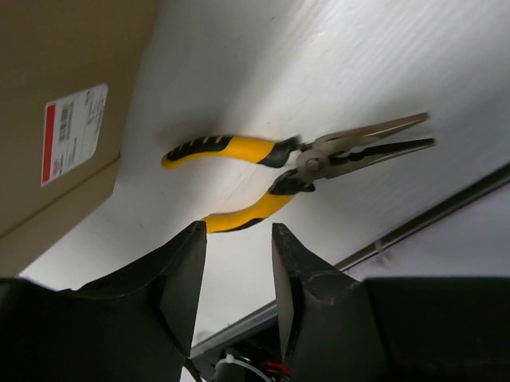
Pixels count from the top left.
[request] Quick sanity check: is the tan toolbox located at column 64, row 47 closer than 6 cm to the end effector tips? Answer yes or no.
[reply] no
